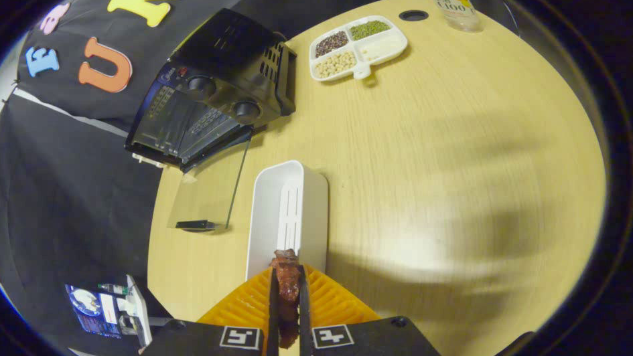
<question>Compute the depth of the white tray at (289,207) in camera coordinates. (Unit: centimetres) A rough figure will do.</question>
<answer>24 centimetres</answer>
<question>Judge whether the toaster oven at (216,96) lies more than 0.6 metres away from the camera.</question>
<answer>no</answer>
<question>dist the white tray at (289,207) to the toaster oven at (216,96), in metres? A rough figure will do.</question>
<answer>0.18 metres</answer>
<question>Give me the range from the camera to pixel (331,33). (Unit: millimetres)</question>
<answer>301 millimetres</answer>
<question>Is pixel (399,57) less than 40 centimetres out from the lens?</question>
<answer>yes</answer>
